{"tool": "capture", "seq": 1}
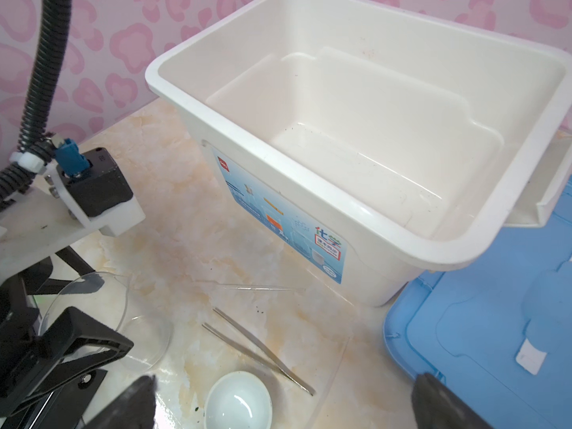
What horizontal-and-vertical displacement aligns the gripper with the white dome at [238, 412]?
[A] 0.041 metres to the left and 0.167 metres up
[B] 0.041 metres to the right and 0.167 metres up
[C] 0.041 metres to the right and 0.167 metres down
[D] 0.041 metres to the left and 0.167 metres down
[D] 0.041 metres to the left and 0.167 metres down
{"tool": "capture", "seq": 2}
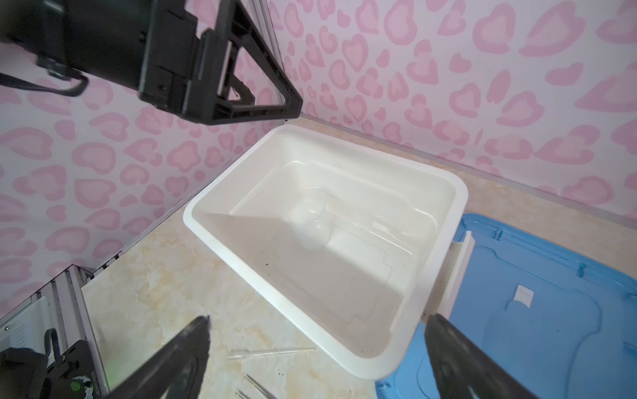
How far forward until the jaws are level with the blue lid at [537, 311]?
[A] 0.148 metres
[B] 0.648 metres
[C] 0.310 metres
[A] 0.148 metres
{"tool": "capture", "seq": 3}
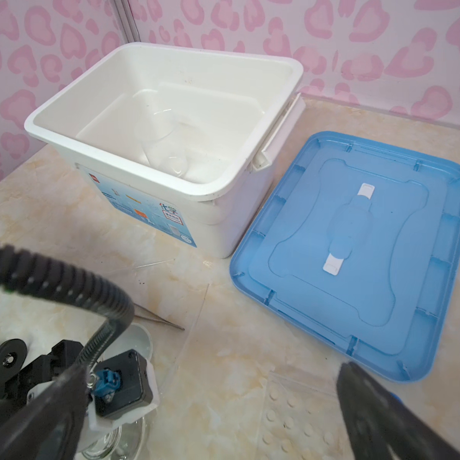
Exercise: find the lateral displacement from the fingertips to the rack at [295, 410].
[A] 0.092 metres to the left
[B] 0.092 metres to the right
[B] 0.092 metres to the right
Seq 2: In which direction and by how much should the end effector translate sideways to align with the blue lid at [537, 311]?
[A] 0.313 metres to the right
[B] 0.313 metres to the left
[A] 0.313 metres to the right
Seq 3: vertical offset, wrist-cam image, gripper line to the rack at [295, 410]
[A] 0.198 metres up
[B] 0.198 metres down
[B] 0.198 metres down
